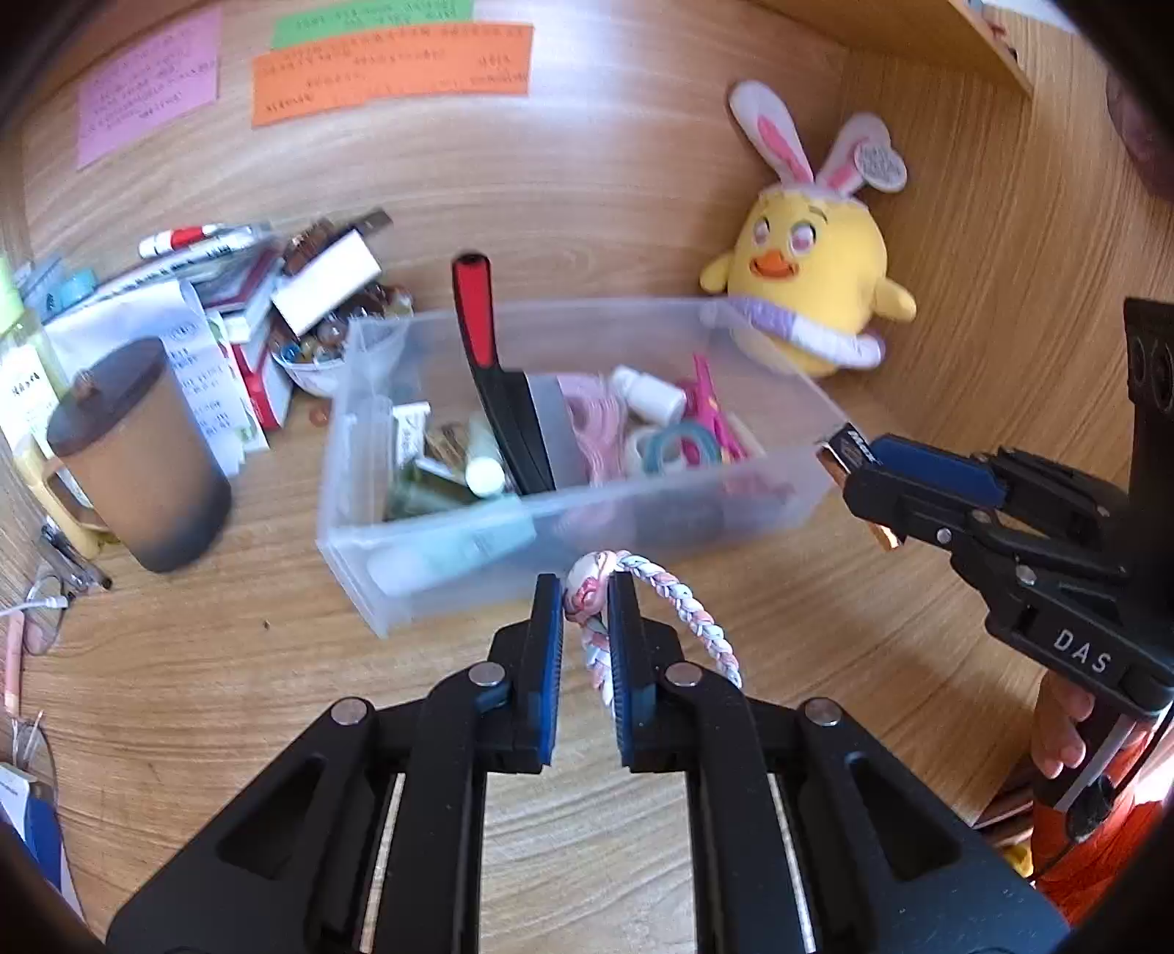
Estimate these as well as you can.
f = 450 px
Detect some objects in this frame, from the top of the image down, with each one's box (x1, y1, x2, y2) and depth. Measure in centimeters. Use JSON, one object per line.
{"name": "yellow plush toy", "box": [701, 81, 916, 376], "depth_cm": 30.2}
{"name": "clear plastic bin", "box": [318, 298, 846, 637], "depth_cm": 15.9}
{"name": "white bowl", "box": [273, 354, 346, 398], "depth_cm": 25.4}
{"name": "white plastic bottle", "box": [610, 365, 687, 428], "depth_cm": 28.8}
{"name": "teal ring", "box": [643, 420, 721, 475], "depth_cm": 23.5}

